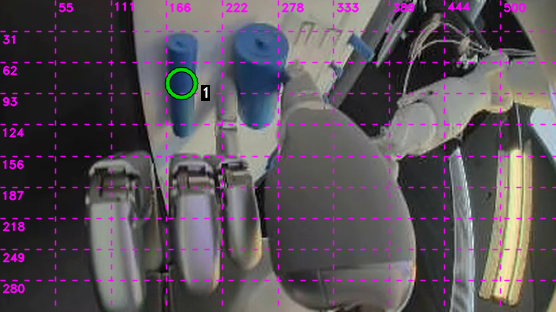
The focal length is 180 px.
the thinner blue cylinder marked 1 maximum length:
49 mm
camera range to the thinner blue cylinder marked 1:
81 mm
